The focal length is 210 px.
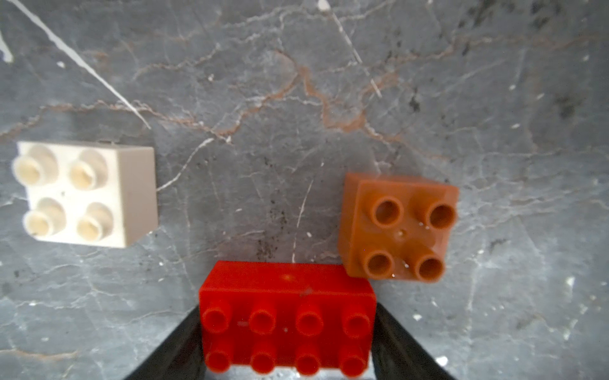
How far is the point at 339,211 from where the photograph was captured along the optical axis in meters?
0.09

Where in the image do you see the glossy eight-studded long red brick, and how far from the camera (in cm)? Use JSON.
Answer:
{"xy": [286, 324], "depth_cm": 7.8}

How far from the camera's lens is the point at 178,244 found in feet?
0.31

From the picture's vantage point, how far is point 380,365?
0.290 ft

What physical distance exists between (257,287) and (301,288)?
16 mm

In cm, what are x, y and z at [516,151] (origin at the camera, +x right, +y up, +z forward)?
(8.6, 1.4, 8.2)

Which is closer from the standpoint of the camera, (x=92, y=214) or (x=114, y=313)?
(x=92, y=214)

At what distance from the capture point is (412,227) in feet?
0.23

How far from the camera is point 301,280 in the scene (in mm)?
83

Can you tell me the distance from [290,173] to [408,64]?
56mm

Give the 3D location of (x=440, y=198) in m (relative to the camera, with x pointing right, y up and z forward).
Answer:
(0.044, -0.002, 0.064)

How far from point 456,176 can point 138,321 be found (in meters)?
0.15

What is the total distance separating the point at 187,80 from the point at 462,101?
0.10 meters

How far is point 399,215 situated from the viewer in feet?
0.21

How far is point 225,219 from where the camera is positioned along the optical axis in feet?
0.30

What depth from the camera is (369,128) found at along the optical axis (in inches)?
3.20

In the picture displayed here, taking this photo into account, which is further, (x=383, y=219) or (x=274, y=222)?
(x=274, y=222)
